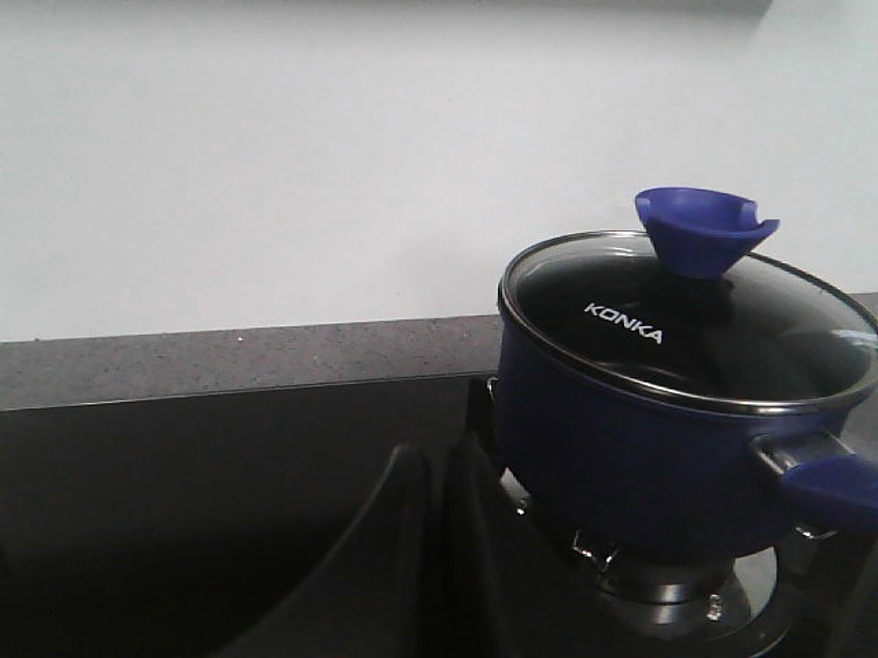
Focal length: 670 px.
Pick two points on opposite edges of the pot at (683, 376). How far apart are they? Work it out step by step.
Actual span ≈ 16.6 cm
Edge pixels: (686, 188), (686, 561)
Span in the image = 561 - 188 = 373 px
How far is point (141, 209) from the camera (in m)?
0.500
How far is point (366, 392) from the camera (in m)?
0.486
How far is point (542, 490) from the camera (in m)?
0.309
